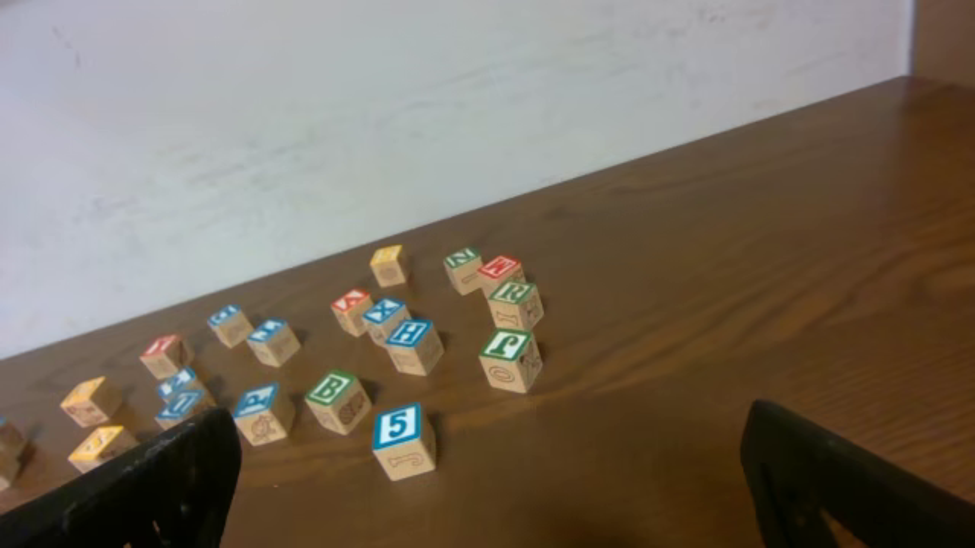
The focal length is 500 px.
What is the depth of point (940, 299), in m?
0.299
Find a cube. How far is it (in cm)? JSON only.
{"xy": [509, 355], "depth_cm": 32.5}
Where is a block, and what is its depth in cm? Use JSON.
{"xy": [404, 442], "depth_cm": 28.9}
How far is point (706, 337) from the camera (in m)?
0.329
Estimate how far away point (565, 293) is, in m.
0.419
